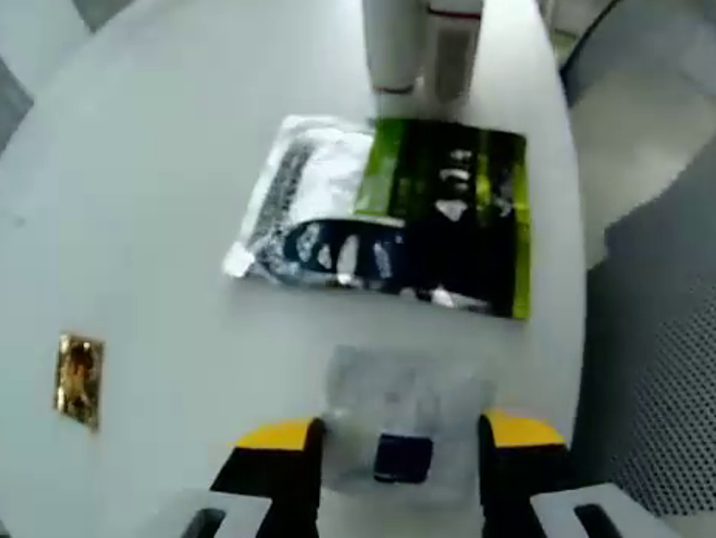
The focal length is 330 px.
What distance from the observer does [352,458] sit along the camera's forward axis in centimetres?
11.8

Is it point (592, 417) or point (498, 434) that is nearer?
point (498, 434)

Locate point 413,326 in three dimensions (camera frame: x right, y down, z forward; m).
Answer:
(0.026, 0.027, 0.151)

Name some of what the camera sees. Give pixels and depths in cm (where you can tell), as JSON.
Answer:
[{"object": "clear bottle", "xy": [453, 3]}, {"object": "small clear sachet", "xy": [397, 420]}, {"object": "green-and-black foil packet", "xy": [395, 214], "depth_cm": 16.9}, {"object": "white table", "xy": [140, 189], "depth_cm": 21.4}, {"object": "small gold card", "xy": [79, 379]}]

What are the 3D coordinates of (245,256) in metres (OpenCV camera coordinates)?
(-0.062, -0.007, 0.174)

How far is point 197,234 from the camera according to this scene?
188 mm

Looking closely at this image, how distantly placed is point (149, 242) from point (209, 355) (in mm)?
97

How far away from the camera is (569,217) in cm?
15.9

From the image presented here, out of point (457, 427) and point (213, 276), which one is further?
point (213, 276)

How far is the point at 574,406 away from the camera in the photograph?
0.125 meters

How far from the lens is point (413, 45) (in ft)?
0.448

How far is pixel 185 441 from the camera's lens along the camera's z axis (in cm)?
14.4

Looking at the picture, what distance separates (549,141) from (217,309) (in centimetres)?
22.9

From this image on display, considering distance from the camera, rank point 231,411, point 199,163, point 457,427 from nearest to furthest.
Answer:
point 457,427 < point 231,411 < point 199,163

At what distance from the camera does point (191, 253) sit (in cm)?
18.4

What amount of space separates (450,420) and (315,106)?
0.212 metres

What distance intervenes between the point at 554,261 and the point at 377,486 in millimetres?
140

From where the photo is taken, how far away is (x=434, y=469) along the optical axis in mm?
112
